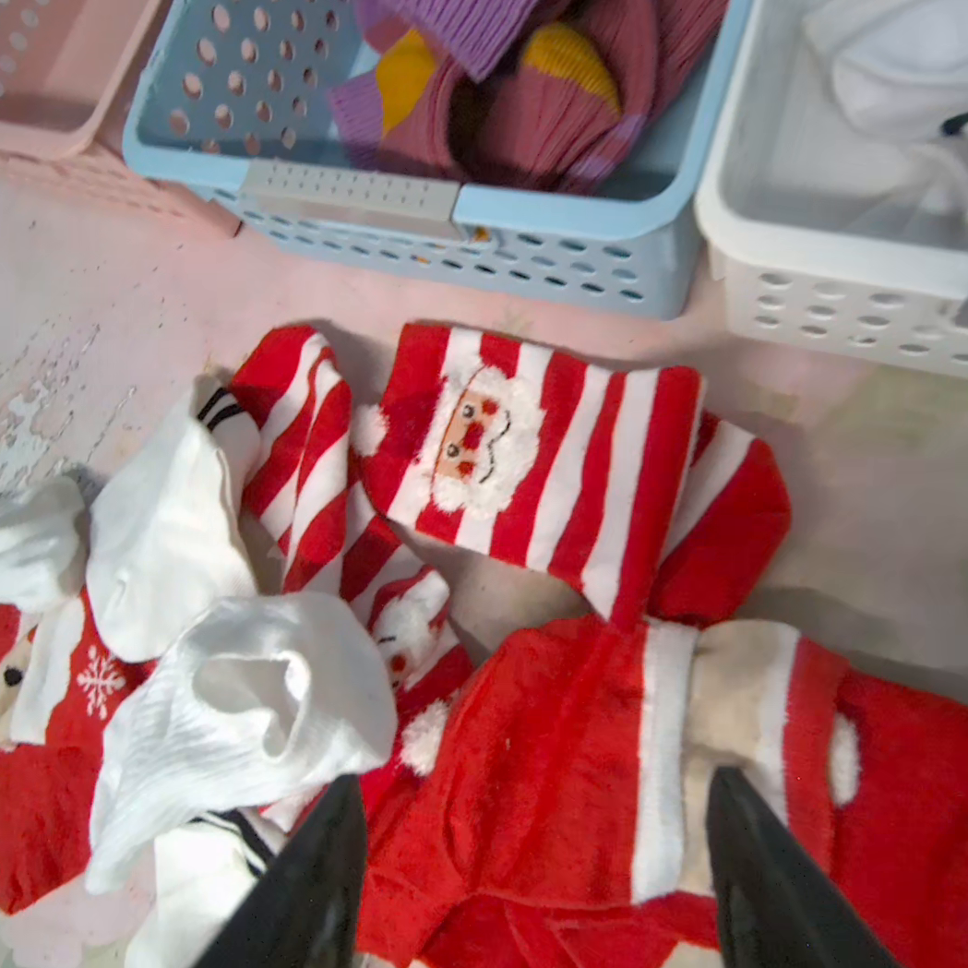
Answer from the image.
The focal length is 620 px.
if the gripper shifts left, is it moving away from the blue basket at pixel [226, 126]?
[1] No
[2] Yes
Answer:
1
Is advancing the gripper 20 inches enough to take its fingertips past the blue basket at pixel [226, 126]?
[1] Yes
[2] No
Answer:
1
